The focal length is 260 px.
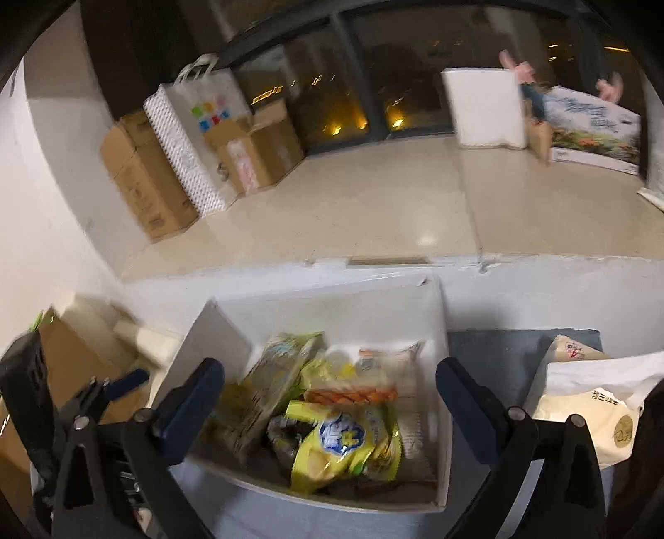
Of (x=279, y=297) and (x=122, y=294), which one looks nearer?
(x=279, y=297)

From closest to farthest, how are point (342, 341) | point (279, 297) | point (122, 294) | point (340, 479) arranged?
point (340, 479), point (279, 297), point (342, 341), point (122, 294)

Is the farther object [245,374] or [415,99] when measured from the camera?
[415,99]

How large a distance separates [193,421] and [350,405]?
140 millimetres

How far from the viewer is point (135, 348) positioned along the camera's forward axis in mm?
825

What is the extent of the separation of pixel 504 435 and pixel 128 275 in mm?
835

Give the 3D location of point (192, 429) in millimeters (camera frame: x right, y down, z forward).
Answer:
(-48, 51, 72)

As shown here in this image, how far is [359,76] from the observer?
505mm

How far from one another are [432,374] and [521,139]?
507 millimetres

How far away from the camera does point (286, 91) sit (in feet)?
1.999

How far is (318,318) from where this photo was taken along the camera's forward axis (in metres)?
0.300

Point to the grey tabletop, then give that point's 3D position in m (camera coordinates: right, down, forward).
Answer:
(498,344), at (0.212, 0.072, 0.259)

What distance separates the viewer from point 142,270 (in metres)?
0.548

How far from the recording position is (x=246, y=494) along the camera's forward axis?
21.9 centimetres

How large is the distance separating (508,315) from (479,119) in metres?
0.406

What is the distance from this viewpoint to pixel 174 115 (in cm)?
43.5

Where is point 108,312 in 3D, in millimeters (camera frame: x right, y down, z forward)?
(-1108, 131, 934)

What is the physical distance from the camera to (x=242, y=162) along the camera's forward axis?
1.860ft
